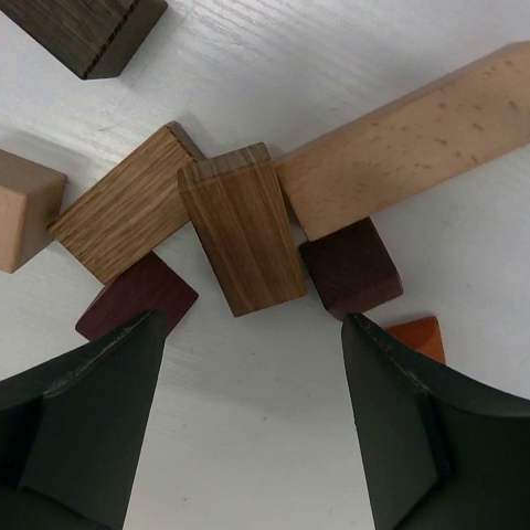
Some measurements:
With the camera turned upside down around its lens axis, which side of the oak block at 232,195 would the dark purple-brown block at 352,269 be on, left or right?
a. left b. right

a

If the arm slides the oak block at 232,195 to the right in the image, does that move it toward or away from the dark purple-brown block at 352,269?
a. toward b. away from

a

